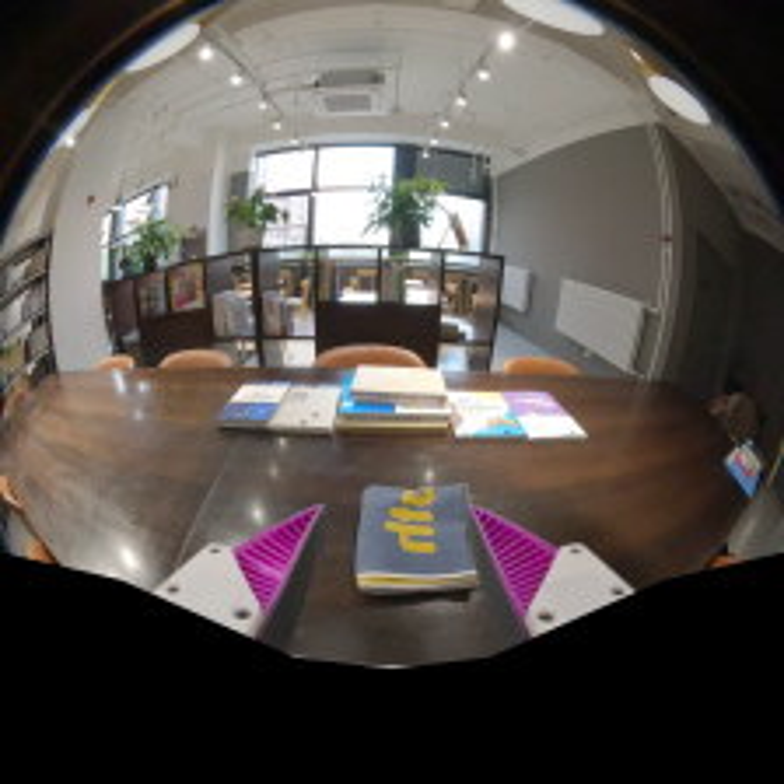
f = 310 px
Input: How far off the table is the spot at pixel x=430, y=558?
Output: Roughly 0.031 m
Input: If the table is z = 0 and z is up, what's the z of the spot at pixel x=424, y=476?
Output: Roughly 0.000 m
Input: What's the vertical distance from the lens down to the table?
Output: Roughly 0.404 m
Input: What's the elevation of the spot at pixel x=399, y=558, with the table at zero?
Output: Roughly 0.036 m
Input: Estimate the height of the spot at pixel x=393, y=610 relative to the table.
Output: Roughly 0.000 m
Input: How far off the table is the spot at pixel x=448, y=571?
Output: Roughly 0.020 m
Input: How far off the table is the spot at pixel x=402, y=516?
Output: Roughly 0.047 m
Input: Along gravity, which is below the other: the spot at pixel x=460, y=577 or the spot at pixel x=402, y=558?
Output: The spot at pixel x=460, y=577
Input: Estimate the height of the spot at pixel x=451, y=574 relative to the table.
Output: Roughly 0.018 m
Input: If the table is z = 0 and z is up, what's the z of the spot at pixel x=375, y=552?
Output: Roughly 0.039 m
